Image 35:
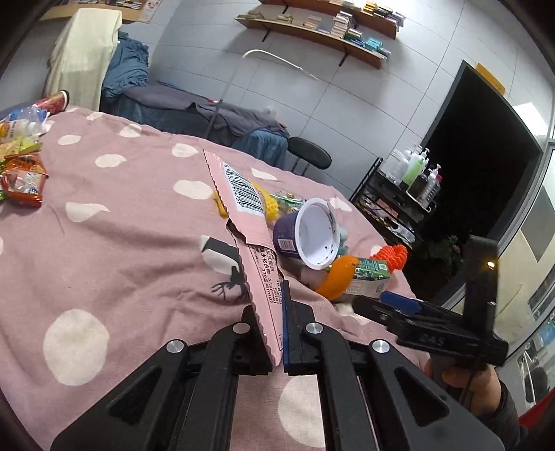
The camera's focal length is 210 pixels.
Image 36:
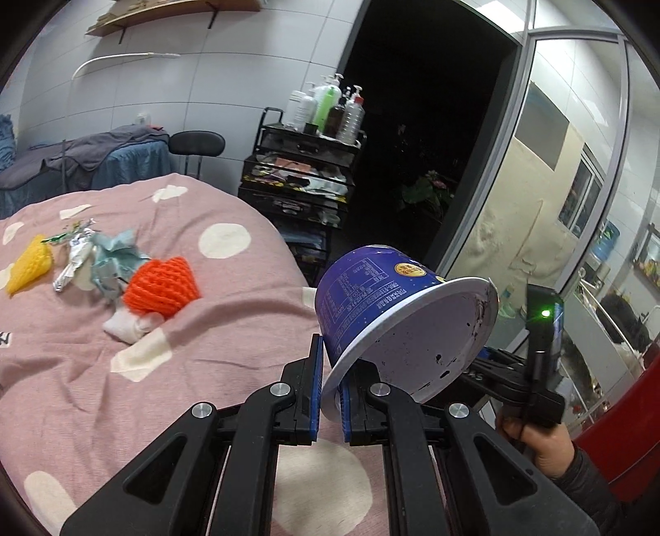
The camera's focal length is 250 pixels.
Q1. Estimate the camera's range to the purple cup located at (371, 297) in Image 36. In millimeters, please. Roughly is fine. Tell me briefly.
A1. Depth: 94 mm.

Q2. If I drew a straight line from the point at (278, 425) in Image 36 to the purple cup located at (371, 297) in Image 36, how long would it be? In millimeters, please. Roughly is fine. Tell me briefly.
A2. It comes to 56 mm.

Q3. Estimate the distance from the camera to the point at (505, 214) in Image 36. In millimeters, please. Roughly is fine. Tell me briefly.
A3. Around 1336 mm.

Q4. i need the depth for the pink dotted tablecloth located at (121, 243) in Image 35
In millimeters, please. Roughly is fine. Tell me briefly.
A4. About 172 mm from the camera.

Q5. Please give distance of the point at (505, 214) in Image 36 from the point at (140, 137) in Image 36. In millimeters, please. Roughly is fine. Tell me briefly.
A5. It comes to 2046 mm.

